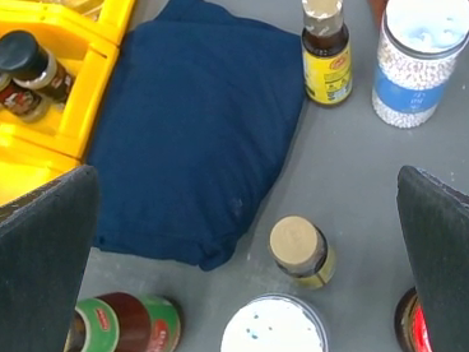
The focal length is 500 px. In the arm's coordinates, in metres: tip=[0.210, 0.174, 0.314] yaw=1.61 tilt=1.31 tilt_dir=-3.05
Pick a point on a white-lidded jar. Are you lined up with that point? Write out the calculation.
White-lidded jar: pixel (428, 14)
Going straight down, the gripper lands at: (294, 255)
Error right in the picture ~ 0.094 m
Error up in the picture ~ 0.152 m
Picture right, in the arm's axes = (cos(yaw), sin(yaw)) = (cos(1.61), sin(1.61)) = (-0.039, 0.999)
Picture up, in the arm's axes = (-sin(yaw), cos(yaw)) = (-0.999, -0.039)
Move = error right * picture right + error up * picture up = 0.094 * (-0.039, 0.999) + 0.152 * (-0.999, -0.039) = (-0.156, 0.088) m
Goal = tip + move = (0.210, 0.174) + (-0.156, 0.088) = (0.054, 0.262) m
Distance to move = sqrt((-0.156)**2 + 0.088**2) = 0.179 m
Lined up (within 0.02 m)? 0.179 >= 0.02, so no
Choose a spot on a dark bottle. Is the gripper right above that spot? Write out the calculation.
Dark bottle: pixel (21, 56)
Going straight down, the gripper lands at: (294, 255)
Error right in the picture ~ -0.230 m
Error up in the picture ~ 0.172 m
Picture right, in the arm's axes = (cos(yaw), sin(yaw)) = (cos(1.61), sin(1.61)) = (-0.039, 0.999)
Picture up, in the arm's axes = (-sin(yaw), cos(yaw)) = (-0.999, -0.039)
Move = error right * picture right + error up * picture up = -0.230 * (-0.039, 0.999) + 0.172 * (-0.999, -0.039) = (-0.163, -0.236) m
Goal = tip + move = (0.210, 0.174) + (-0.163, -0.236) = (0.047, -0.062) m
Distance to move = sqrt((-0.163)**2 + (-0.236)**2) = 0.287 m
Lined up (within 0.02 m)? 0.287 >= 0.02, so no
